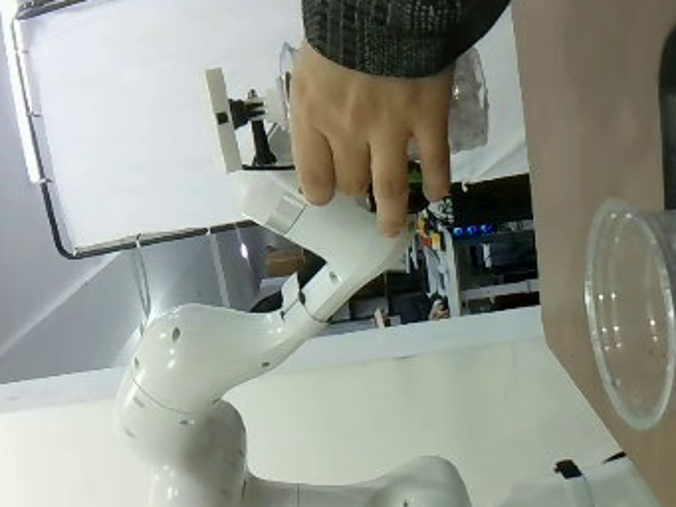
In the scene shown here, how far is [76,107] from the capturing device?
2373 millimetres

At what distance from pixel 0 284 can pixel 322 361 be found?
1639 mm

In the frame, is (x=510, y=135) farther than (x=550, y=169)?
Yes

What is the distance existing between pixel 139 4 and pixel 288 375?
140.2 centimetres

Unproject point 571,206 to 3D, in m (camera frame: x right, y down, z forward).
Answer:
(0.267, -0.058, 0.781)

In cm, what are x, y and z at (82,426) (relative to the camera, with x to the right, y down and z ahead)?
(-76.1, 49.5, 194.9)

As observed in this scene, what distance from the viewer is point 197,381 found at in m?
0.754

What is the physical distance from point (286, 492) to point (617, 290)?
66.1cm

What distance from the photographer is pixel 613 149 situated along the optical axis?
0.627 m

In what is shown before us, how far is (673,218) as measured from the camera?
0.253 metres

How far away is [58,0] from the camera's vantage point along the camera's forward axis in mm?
2291

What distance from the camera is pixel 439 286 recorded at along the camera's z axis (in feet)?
10.785

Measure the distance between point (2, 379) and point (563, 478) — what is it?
244.3 centimetres

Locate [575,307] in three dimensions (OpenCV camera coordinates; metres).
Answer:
(0.284, 0.061, 0.810)

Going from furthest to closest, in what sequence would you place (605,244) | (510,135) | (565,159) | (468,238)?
(468,238) > (510,135) > (565,159) > (605,244)

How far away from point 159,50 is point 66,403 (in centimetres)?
121.5

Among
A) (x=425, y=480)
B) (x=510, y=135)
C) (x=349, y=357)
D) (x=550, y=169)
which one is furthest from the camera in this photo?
(x=510, y=135)

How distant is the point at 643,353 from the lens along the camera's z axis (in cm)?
27.2

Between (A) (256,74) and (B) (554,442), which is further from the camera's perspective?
(A) (256,74)

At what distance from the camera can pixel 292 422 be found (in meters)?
1.877

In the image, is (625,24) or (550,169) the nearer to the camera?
(625,24)

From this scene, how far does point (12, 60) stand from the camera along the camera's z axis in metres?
2.329

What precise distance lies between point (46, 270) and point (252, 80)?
1.529 metres
